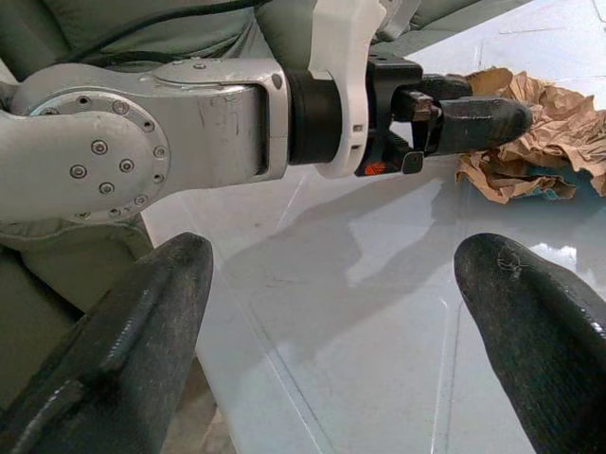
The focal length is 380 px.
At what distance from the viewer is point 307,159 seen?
188 mm

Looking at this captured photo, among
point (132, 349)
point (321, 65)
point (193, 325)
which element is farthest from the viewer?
point (321, 65)

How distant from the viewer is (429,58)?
0.386m

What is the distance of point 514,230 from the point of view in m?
0.200

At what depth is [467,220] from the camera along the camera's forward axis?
0.209 meters

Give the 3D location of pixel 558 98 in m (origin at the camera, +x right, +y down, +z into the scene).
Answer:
(0.155, -0.078, 0.232)

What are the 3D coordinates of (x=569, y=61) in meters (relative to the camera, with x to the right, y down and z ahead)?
(0.231, -0.144, 0.330)

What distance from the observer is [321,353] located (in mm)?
170

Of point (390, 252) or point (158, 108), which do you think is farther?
point (390, 252)

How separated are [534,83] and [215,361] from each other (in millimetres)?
249

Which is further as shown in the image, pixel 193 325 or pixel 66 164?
pixel 66 164

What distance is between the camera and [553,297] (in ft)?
0.222

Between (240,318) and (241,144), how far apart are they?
0.086m

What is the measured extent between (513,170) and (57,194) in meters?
0.218

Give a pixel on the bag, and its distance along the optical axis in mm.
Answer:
[535,133], 214 mm

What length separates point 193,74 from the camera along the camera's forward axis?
152mm

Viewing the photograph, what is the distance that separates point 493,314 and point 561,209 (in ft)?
0.520

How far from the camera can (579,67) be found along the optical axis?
12.55 inches
